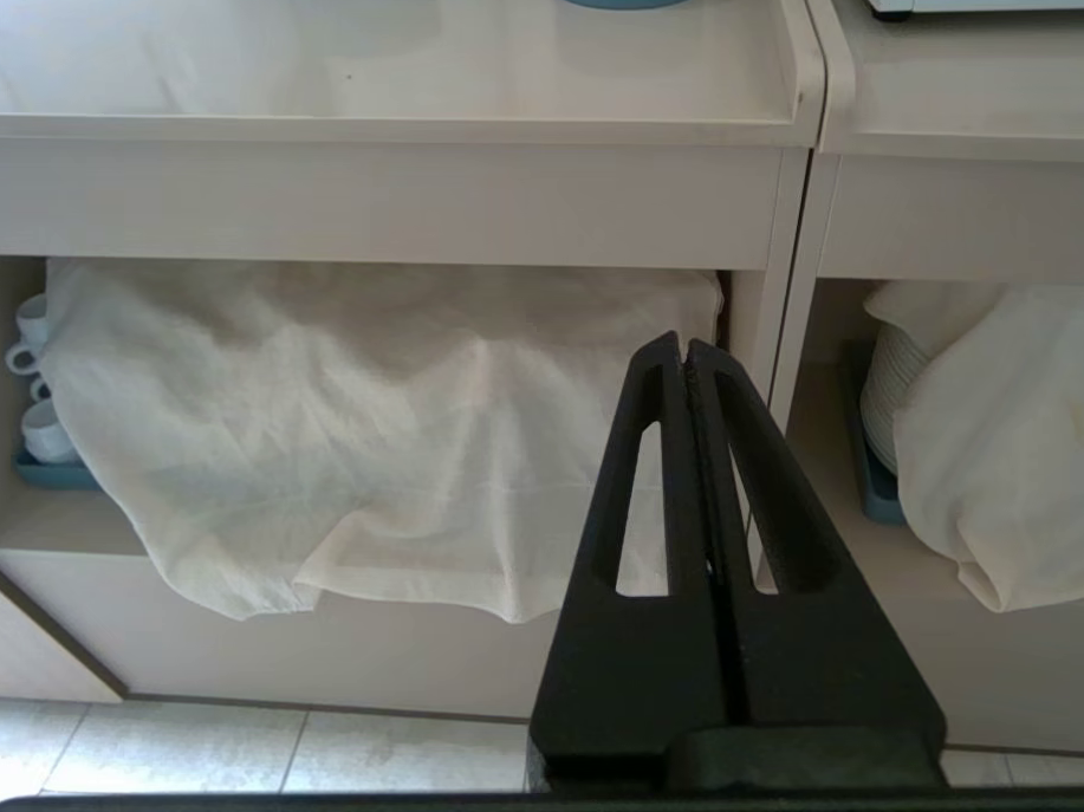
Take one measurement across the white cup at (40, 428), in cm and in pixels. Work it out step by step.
True span ≈ 6.8 cm
Edge pixels: (30, 407), (57, 462)
Span in the image = √((57 - 30)² + (462 - 407)²) = 61 px
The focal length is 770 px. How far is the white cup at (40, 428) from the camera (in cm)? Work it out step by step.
Depth = focal length · true span / span in the image = 770 · 6.8 / 61 = 85.8 cm
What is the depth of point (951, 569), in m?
0.79
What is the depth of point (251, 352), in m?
0.76
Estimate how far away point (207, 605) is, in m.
0.82
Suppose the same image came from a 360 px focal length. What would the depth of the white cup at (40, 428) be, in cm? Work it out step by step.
Depth = focal length · true span / span in the image = 360 · 6.8 / 61 = 40.1 cm
